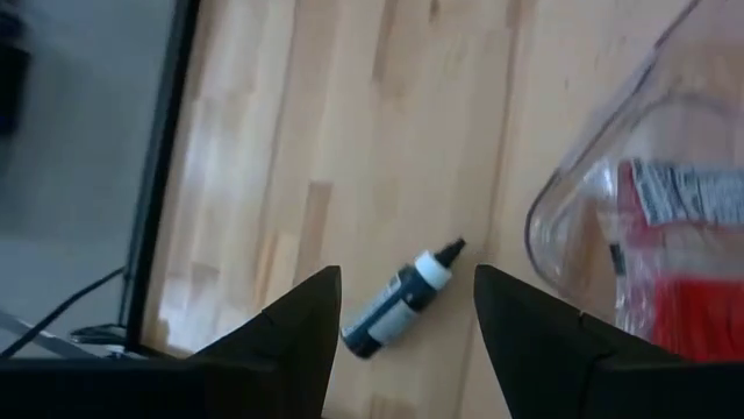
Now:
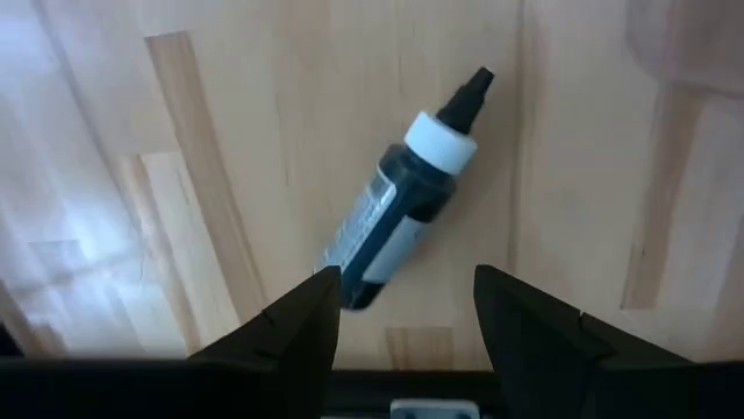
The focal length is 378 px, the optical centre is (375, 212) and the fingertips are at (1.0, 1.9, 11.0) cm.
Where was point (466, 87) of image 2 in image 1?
[450, 244]
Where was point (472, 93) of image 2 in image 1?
[451, 247]
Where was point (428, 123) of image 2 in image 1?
[427, 257]
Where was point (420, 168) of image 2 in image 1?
[418, 279]
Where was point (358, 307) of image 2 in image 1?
[361, 355]
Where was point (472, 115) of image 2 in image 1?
[451, 259]
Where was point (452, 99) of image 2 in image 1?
[442, 248]
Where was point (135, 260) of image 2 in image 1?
[243, 291]
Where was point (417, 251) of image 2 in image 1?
[407, 333]
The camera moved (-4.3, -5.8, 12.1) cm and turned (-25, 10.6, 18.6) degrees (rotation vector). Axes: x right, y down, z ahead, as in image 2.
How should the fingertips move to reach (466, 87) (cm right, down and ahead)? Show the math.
Match in image 1: (450, 244)
Lens distortion: small
With the camera's turn undone = (450, 244) rotated by (25, -10.6, -18.6) degrees = (361, 61)
Shift in x = 361 - 466 = -105 px
Pixels from centre = 361 - 375 = -14 px
Depth = (focal length * move right - pixels from centre * move ahead) / shift = (378 * (-4.3) - (-14) * 12.1) / (-105) = (-1625.4 - (-169.4)) / (-105) = -1456 / (-105) = 13.9 cm
Right of the camera = (x - centre x) * depth / focal length = (466 - 375) * 13.9 / 378 = 3.3 cm
Down from the camera = (y - centre y) * depth / focal length = (87 - 212) * 13.9 / 378 = -4.6 cm
From the fingertips = (right, down, depth) - fingertips = (3.3, -4.6, 13.9) - (1.0, 1.9, 11.0) = (2.3, -6.5, 2.9) cm
Between the fingers? no
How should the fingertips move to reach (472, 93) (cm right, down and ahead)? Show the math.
Match in image 1: (451, 247)
Lens distortion: small
With the camera's turn undone = (451, 247) rotated by (25, -10.6, -18.6) degrees = (362, 64)
Shift in x = 362 - 472 = -110 px
Pixels from centre = 362 - 375 = -13 px
Depth = (focal length * move right - pixels from centre * move ahead) / shift = (378 * (-4.3) - (-13) * 12.1) / (-110) = (-1625.4 - (-157.3)) / (-110) = -1468.1 / (-110) = 13.3 cm
Right of the camera = (x - centre x) * depth / focal length = (472 - 375) * 13.3 / 378 = 3.4 cm
Down from the camera = (y - centre y) * depth / focal length = (93 - 212) * 13.3 / 378 = -4.2 cm
From the fingertips = (right, down, depth) - fingertips = (3.4, -4.2, 13.3) - (1.0, 1.9, 11.0) = (2.4, -6.1, 2.3) cm
Between the fingers? no
